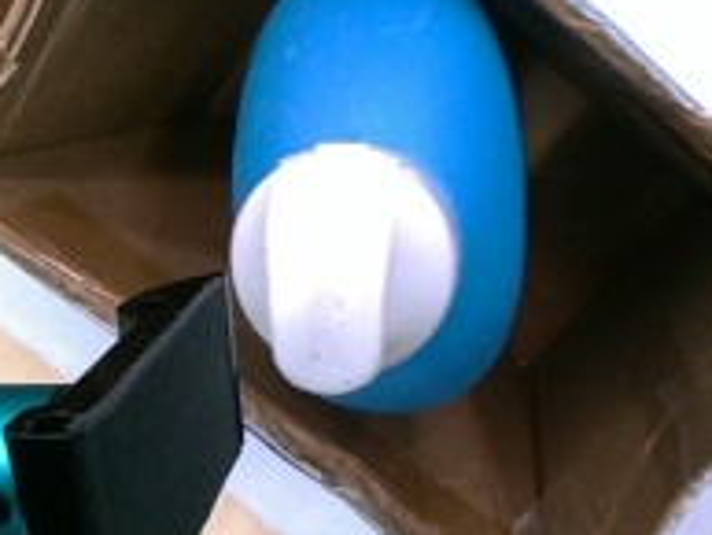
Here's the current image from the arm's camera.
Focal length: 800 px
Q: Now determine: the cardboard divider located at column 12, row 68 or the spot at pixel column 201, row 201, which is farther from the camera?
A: the spot at pixel column 201, row 201
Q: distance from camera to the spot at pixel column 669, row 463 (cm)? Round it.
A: 16 cm
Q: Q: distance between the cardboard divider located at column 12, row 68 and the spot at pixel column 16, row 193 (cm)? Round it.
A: 3 cm
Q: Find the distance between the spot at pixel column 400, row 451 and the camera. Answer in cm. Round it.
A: 18 cm
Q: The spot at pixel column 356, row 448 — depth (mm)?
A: 168 mm
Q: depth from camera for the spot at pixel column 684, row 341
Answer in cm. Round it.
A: 19 cm
